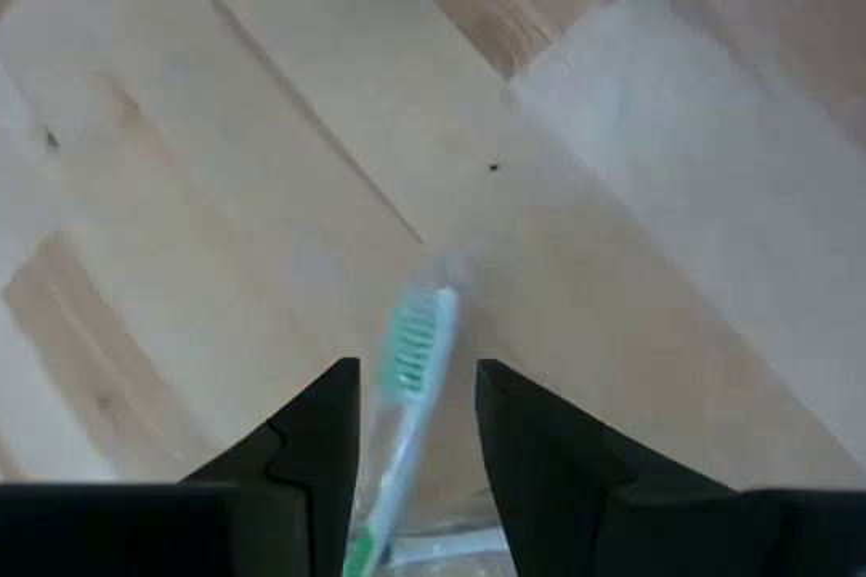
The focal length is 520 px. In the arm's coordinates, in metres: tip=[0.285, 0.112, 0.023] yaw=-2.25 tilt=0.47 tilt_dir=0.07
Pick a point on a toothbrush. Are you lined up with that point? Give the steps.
Toothbrush: at (424, 321)
Going straight down, the gripper lands at: (446, 356)
Error right in the picture ~ -0.006 m
Error up in the picture ~ 0.009 m
Picture right, in the arm's axes = (cos(yaw), sin(yaw)) = (cos(-2.25), sin(-2.25)) = (-0.628, -0.778)
Picture up, in the arm's axes = (-sin(yaw), cos(yaw)) = (0.778, -0.628)
Move = error right * picture right + error up * picture up = -0.006 * (-0.628, -0.778) + 0.009 * (0.778, -0.628) = (0.011, -0.001) m
Target = tip + move = (0.285, 0.112) + (0.011, -0.001) = (0.296, 0.111) m
Distance to move = sqrt(0.011**2 + (-0.001)**2) = 0.011 m
Lined up (within 0.02 m)? 0.011 < 0.02, so yes
